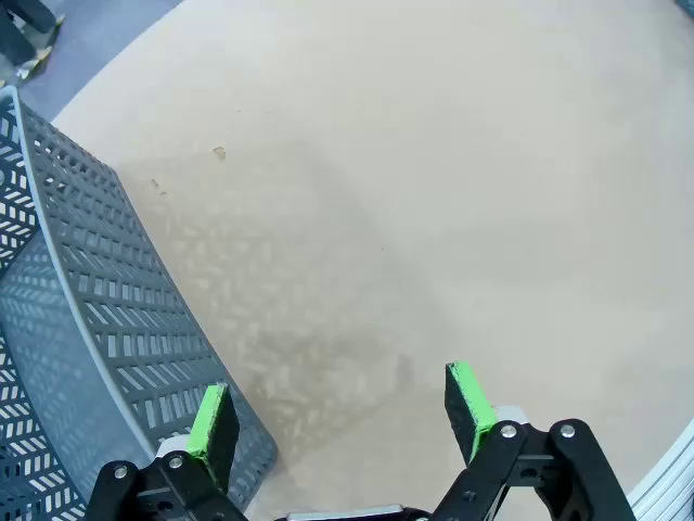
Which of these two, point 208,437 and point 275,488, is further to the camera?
point 275,488

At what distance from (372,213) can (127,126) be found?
230 mm

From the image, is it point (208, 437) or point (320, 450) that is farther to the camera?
point (320, 450)

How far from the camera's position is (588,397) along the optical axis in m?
0.23

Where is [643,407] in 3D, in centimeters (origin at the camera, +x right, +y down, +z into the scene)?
(22.1, 10.8, 22.1)

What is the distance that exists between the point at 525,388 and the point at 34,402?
1.346ft

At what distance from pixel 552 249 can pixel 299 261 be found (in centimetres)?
17.3

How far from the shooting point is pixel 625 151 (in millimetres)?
247

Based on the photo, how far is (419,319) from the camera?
24.7cm

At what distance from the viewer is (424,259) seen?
0.825ft

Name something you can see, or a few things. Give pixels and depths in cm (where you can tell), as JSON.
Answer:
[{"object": "tan bench", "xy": [433, 162], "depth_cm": 26.0}, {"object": "grey mesh basket", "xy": [99, 326]}]

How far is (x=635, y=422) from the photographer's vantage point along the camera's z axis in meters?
0.22

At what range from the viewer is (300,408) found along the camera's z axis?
246mm

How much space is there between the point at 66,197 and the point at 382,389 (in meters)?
0.23

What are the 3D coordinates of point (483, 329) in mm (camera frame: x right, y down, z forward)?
(87, 42, 242)

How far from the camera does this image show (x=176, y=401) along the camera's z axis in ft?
0.57

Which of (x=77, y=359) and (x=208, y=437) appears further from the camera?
(x=77, y=359)

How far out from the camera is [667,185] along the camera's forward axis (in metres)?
0.24
